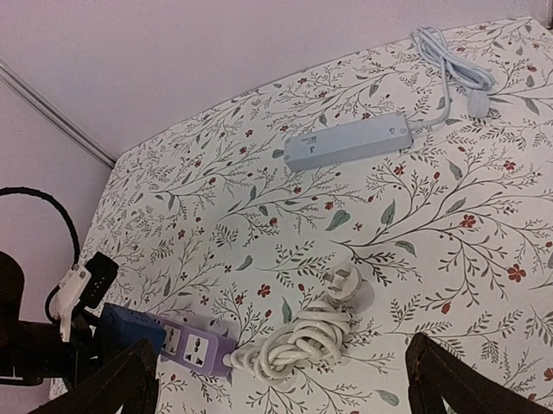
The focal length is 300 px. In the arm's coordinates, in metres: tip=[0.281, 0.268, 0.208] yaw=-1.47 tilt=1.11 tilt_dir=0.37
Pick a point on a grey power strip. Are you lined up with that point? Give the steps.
Grey power strip: pixel (383, 134)
Going straight down, the gripper lands at: (382, 366)
Gap right in the picture: about 0.057 m
Gap up in the picture: about 0.254 m
Picture right, in the arm's axes = (cos(yaw), sin(yaw)) = (cos(-1.47), sin(-1.47)) = (0.101, -0.995)
Picture up, in the arm's axes = (-sin(yaw), cos(yaw)) = (0.995, 0.101)
Move = gap right * picture right + gap up * picture up = 0.057 * (0.101, -0.995) + 0.254 * (0.995, 0.101) = (0.258, -0.031) m
Target = tip + move = (0.281, 0.268) + (0.258, -0.031) = (0.539, 0.237) m
Distance to move = sqrt(0.258^2 + (-0.031)^2) = 0.260 m
Lined up (within 0.02 m)? 0.260 >= 0.02, so no
